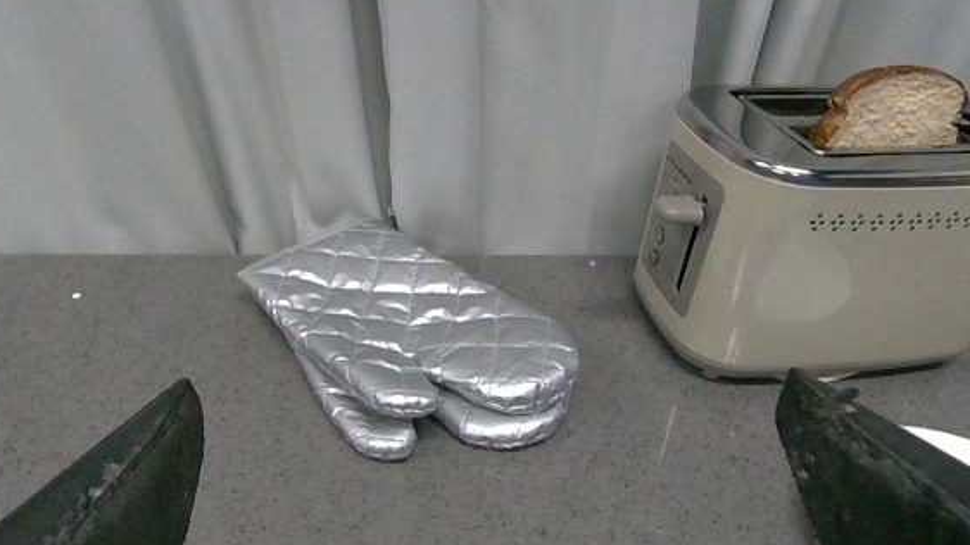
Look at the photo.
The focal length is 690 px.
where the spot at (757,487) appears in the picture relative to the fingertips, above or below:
below
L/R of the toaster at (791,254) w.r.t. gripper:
right
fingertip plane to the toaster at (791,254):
13 inches
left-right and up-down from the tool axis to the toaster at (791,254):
9 inches right and 6 inches down
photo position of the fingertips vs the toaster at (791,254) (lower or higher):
lower
